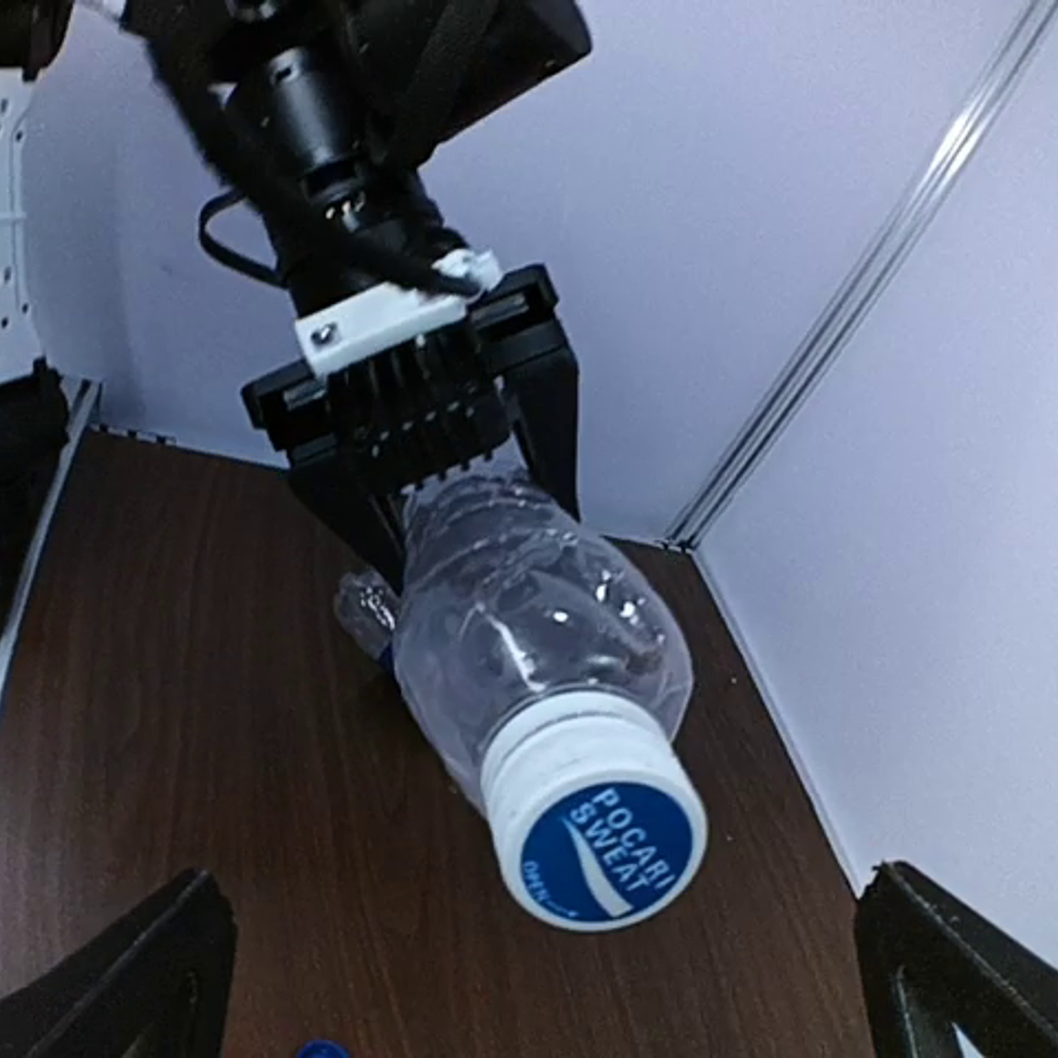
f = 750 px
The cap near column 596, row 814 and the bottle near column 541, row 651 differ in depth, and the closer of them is the cap.
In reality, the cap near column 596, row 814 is 3 centimeters wide.
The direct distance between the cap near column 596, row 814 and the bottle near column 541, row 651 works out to 4 centimeters.
